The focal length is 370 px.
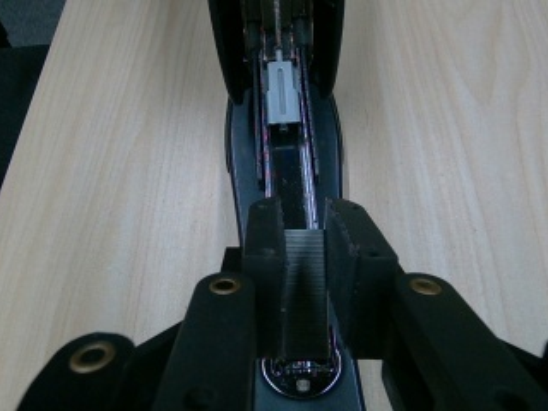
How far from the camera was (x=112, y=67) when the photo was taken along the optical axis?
0.683 ft

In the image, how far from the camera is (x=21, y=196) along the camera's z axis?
18.0 cm

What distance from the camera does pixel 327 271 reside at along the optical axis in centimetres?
9.6

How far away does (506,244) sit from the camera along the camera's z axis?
0.523 feet

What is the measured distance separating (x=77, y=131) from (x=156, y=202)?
6.3cm

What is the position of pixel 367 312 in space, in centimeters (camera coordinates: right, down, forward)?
(1.9, 2.2, 7.7)

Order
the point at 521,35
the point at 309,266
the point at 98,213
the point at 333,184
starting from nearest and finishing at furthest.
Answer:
the point at 309,266 < the point at 333,184 < the point at 98,213 < the point at 521,35

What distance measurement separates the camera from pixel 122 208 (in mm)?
174

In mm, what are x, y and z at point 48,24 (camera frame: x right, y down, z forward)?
(-654, -526, 1066)

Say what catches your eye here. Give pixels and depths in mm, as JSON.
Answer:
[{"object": "grey pusher block", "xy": [285, 95], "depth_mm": 143}]

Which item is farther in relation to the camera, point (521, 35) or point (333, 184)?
point (521, 35)

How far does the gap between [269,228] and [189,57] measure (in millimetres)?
157

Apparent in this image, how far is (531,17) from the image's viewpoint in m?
0.206

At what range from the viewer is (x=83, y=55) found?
213 millimetres

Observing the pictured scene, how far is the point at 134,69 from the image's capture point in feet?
0.678

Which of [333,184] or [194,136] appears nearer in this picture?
[333,184]

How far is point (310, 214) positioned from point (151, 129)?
0.108 meters

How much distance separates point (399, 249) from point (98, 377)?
0.440 ft
